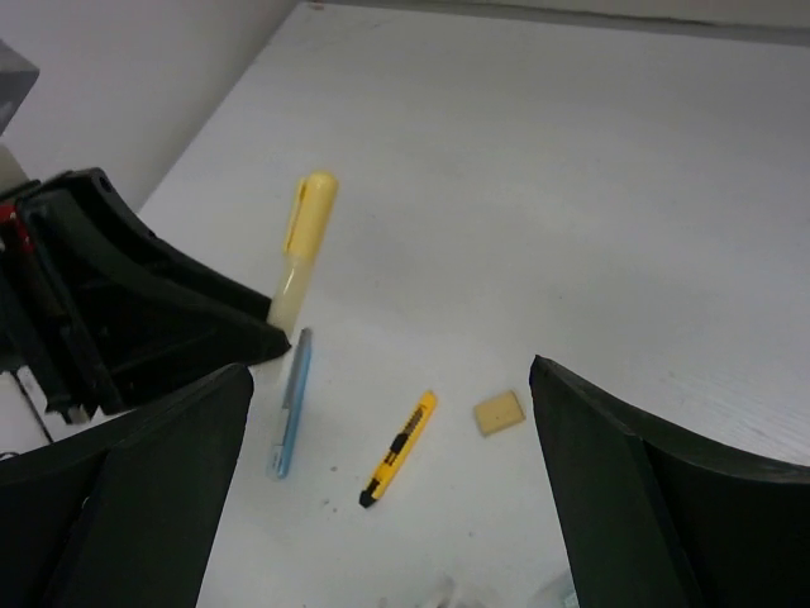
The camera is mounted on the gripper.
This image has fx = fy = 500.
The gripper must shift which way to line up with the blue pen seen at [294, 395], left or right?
left
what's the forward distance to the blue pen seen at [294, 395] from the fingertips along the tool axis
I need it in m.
0.154 metres
